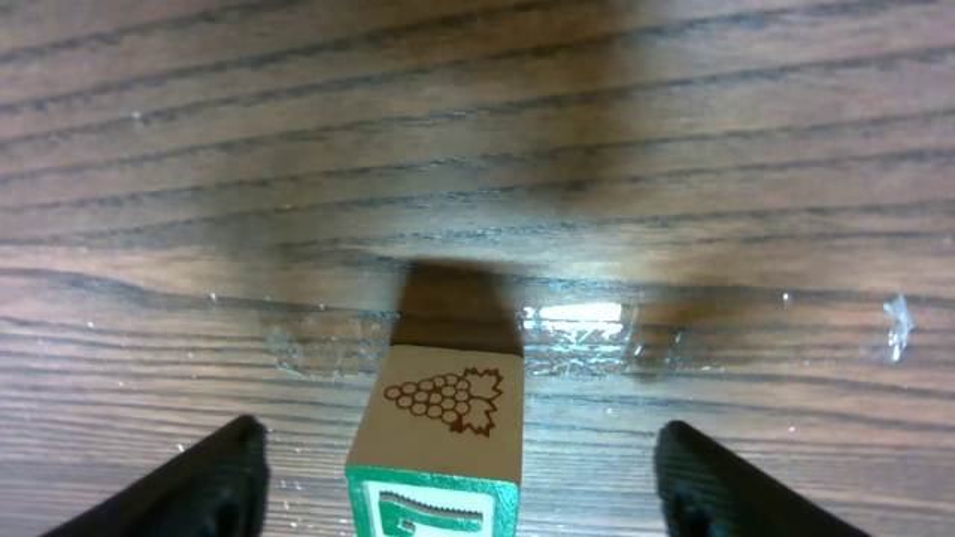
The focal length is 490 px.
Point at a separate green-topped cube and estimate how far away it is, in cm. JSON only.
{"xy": [433, 470], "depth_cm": 7.8}
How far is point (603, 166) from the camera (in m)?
0.081
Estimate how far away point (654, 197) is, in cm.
8.3
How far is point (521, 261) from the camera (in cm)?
9.2
